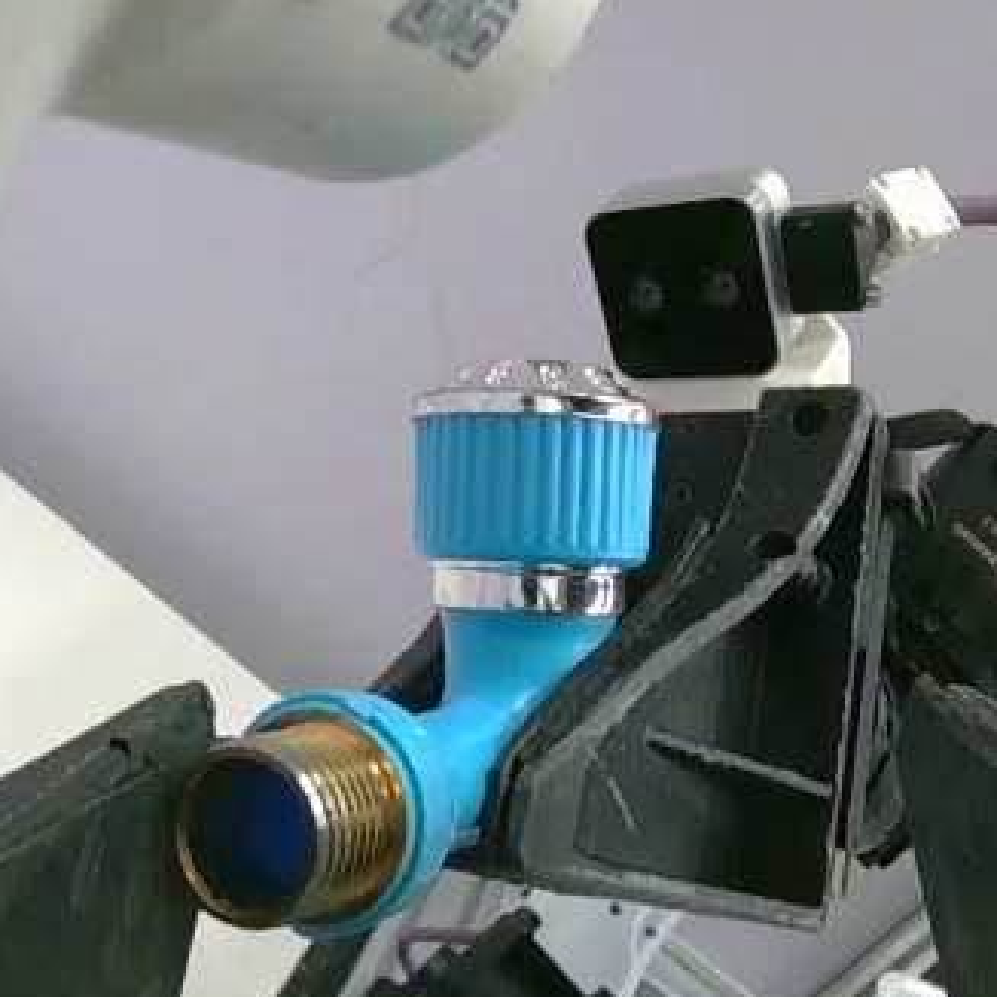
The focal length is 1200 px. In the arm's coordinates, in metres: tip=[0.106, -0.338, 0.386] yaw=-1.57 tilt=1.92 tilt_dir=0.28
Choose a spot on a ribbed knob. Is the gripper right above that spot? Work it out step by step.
Ribbed knob: pixel (535, 449)
Going straight down, the gripper lands at: (493, 794)
Gap right in the picture ≈ -0.016 m (measured in the arm's xy plane; from this camera angle, the point appears right of the landing spot)
Gap up in the picture ≈ 0.038 m
Picture right, in the arm's axes = (cos(yaw), sin(yaw)) = (cos(-1.57), sin(-1.57)) = (0.001, -1.000)
Picture up, in the arm's axes = (-sin(yaw), cos(yaw)) = (1.000, 0.001)
Move = gap right * picture right + gap up * picture up = -0.016 * (0.001, -1.000) + 0.038 * (1.000, 0.001) = (0.038, 0.016) m
Goal = tip + move = (0.106, -0.338) + (0.038, 0.016) = (0.144, -0.322) m
Distance to move = sqrt(0.038^2 + 0.016^2) = 0.041 m
Lined up (within 0.02 m)? 0.041 >= 0.02, so no
